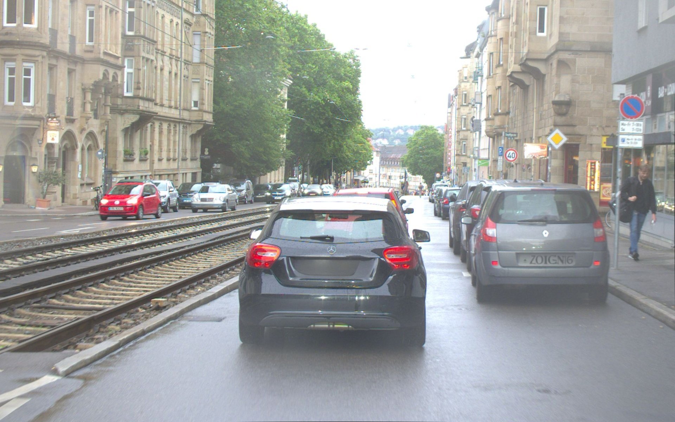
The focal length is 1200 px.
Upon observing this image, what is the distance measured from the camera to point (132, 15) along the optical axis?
212 feet

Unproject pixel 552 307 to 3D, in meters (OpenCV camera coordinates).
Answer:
(2.81, 1.29, 15.55)

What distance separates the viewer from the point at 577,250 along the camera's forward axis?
50.2ft

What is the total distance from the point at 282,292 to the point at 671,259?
1445 centimetres

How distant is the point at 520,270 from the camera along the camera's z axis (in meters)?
15.3

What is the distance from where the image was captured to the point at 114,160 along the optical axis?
188ft

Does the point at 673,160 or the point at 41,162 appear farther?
the point at 41,162

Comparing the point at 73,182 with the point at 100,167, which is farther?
the point at 100,167

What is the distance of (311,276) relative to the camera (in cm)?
1061

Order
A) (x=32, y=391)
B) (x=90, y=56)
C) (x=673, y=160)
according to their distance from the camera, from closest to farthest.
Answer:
(x=32, y=391) → (x=673, y=160) → (x=90, y=56)

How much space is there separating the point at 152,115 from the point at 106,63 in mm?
12215

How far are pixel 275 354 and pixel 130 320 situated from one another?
3802 mm

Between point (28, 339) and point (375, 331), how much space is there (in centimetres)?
438

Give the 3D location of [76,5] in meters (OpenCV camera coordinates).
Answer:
(-12.37, -9.56, 57.68)

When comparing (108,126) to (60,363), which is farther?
(108,126)

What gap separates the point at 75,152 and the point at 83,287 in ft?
144

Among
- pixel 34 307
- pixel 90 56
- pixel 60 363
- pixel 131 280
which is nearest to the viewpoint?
pixel 60 363

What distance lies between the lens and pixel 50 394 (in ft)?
28.5

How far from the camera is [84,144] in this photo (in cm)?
6080

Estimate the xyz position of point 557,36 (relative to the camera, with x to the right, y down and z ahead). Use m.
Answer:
(10.33, -7.84, 55.91)

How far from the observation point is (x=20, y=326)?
13749mm

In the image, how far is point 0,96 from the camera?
53295mm

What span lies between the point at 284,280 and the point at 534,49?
5016 cm
